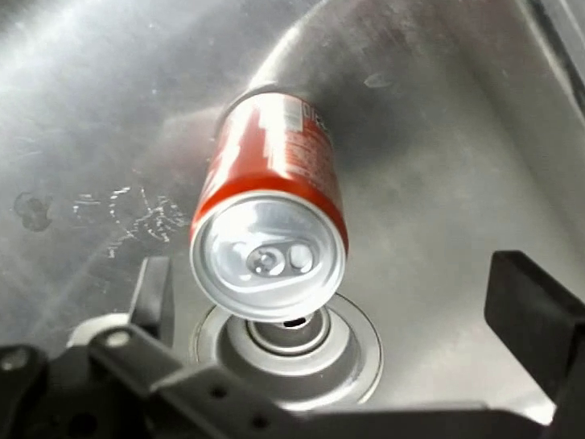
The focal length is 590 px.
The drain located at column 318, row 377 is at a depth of 378 mm.
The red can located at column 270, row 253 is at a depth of 187 mm.
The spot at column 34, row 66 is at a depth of 262 mm.
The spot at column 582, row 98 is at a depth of 164 mm.
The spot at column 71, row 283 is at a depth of 322 mm.
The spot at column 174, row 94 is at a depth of 273 mm.
